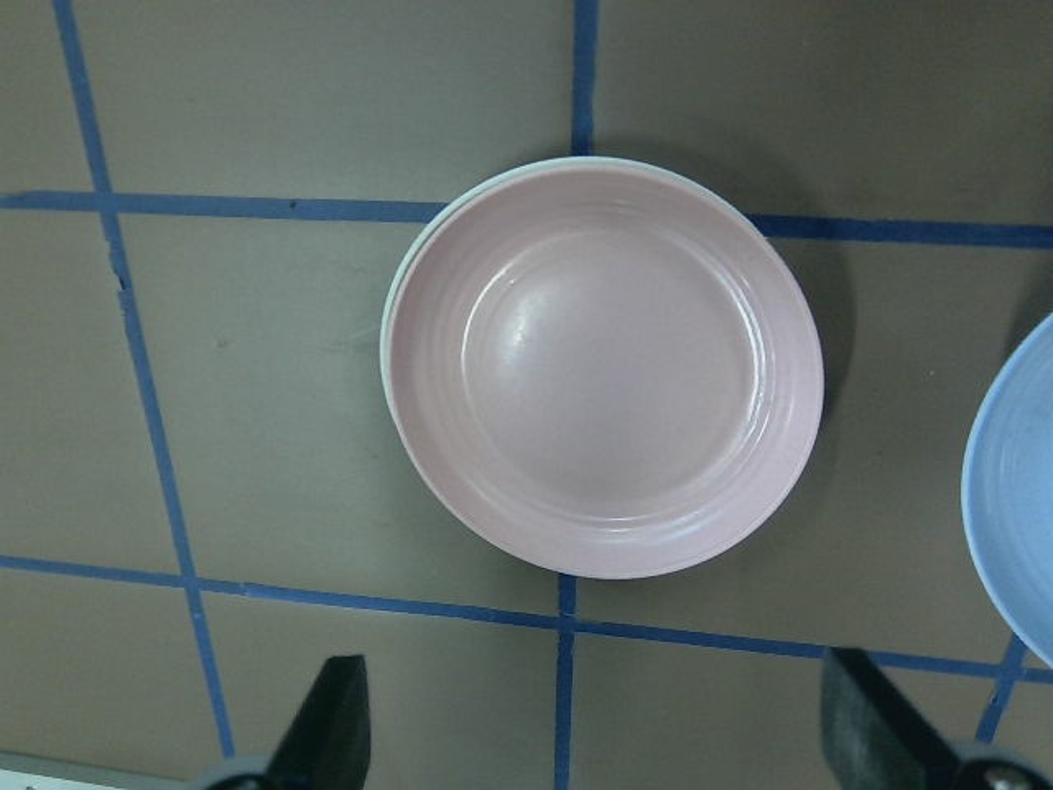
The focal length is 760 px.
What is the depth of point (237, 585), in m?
0.486
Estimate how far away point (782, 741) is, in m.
0.467
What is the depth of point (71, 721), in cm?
56.7
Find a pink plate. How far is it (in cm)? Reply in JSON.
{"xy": [601, 362], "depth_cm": 37.8}
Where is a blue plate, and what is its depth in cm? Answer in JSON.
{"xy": [1007, 476], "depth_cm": 36.1}
